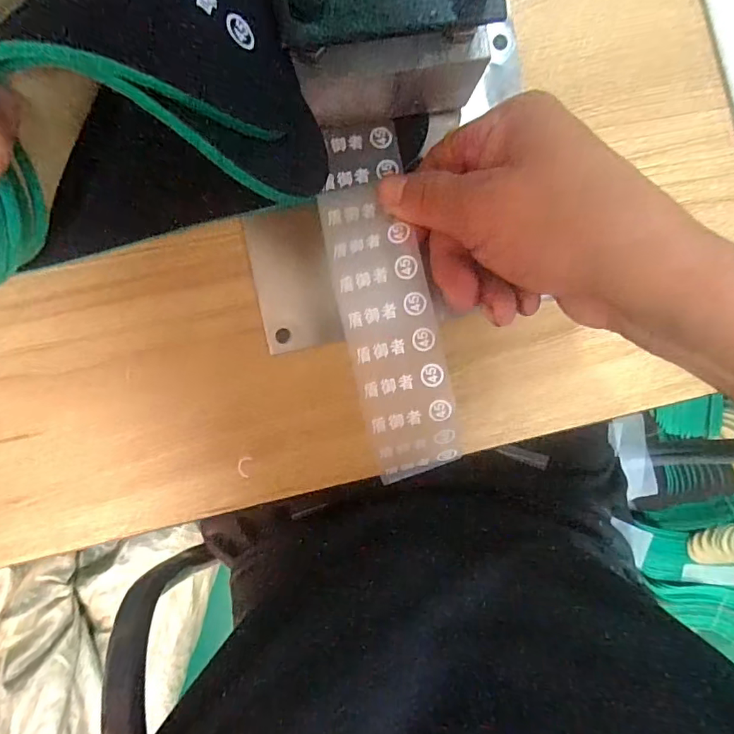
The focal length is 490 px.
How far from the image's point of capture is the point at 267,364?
234 mm

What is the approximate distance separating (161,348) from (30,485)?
0.09m

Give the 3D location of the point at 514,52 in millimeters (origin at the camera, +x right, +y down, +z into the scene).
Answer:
(71, -152, 238)

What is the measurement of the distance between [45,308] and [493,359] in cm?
21.1

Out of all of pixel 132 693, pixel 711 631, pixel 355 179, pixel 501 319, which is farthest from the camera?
pixel 711 631

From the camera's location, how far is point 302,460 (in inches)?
9.28

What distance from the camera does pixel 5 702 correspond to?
0.71m

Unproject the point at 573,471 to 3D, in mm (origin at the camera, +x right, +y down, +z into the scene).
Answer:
(178, 90, 424)

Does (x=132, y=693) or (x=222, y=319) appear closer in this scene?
(x=222, y=319)

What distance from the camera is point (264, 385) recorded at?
0.769 ft

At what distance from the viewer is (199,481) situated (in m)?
0.23

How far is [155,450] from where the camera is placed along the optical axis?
0.23m

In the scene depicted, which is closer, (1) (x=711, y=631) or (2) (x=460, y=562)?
(2) (x=460, y=562)

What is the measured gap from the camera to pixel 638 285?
6.35 inches

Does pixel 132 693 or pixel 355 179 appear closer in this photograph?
pixel 355 179

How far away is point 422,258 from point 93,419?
0.17 metres

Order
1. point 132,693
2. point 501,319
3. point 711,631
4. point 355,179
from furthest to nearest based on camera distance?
point 711,631 > point 132,693 > point 355,179 > point 501,319

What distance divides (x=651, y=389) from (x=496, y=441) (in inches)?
3.34

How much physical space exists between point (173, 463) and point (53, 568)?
2.088 feet

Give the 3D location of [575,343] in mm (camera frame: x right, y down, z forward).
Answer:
(104, -12, 245)

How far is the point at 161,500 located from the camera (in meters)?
0.23

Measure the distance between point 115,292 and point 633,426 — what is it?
55.8 centimetres

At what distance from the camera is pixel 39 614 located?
2.328ft
